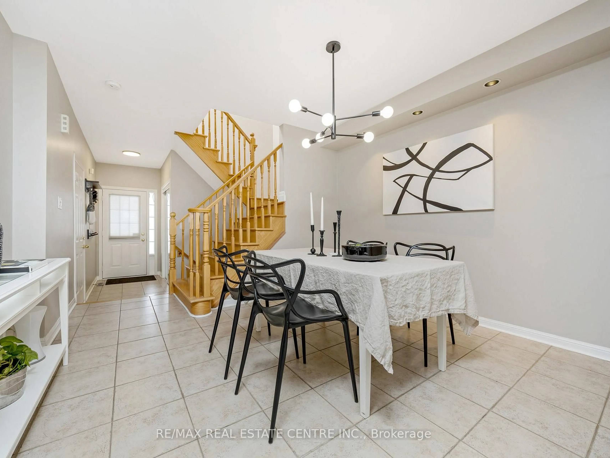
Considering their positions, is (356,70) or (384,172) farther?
(384,172)

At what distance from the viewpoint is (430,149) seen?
9.96 feet

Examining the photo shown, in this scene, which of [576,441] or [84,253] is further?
[84,253]

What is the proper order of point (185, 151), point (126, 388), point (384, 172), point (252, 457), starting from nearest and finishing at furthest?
point (252, 457) → point (126, 388) → point (384, 172) → point (185, 151)

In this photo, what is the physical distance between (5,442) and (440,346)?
2.27 m

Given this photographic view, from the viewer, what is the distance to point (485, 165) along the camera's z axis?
264 centimetres

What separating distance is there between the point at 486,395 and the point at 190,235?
2.99 meters

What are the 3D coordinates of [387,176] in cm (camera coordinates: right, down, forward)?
(105, -68, 350)

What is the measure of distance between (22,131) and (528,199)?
4.12m

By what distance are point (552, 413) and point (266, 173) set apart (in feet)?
11.5

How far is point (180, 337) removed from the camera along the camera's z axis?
7.62ft

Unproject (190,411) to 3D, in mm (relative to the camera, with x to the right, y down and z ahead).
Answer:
(-616, 977, 1398)

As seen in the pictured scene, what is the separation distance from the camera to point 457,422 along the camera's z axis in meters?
1.38

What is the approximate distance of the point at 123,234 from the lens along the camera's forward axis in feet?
17.9

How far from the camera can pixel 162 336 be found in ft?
7.67

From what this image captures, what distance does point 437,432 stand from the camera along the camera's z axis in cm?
130

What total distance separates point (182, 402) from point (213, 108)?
9.98 ft

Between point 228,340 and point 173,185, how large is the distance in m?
3.37

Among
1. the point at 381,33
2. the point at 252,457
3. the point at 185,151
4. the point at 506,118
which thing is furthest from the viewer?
the point at 185,151

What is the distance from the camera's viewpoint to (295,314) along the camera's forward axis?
54.7 inches

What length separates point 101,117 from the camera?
333cm

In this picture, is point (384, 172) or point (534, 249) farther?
point (384, 172)

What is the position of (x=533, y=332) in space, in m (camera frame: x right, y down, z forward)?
(1.99, 0.90, 2.41)
